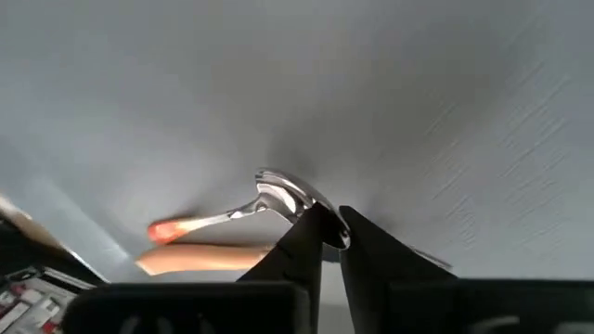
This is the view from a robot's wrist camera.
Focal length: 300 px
<question>In this picture, how far from the camera is the orange-handled fork @ (200, 261)? Answer in a sentence.</question>
<answer>Measured from the camera, the orange-handled fork @ (200, 261) is 17.7 cm away.</answer>
<question>What depth does the camera see the spoon @ (278, 197) at? Answer in a sentence.</question>
<answer>The spoon @ (278, 197) appears at a camera distance of 12.9 cm.</answer>
<question>What distance separates pixel (482, 60) from the camera? Answer in a sentence.</question>
<answer>From where the picture was taken, pixel (482, 60) is about 7.6 cm away.</answer>
<question>I'm trying to figure out if pixel (226, 181) or pixel (122, 229) is closer to the camera. Which? Answer in a sentence.</question>
<answer>In the depth comparison of pixel (226, 181) and pixel (122, 229), the closer one is pixel (226, 181).</answer>
<question>Estimate how far from the lens pixel (5, 179) is. Answer in a sentence.</question>
<answer>In this image, the depth of pixel (5, 179) is roughly 19.3 cm.</answer>
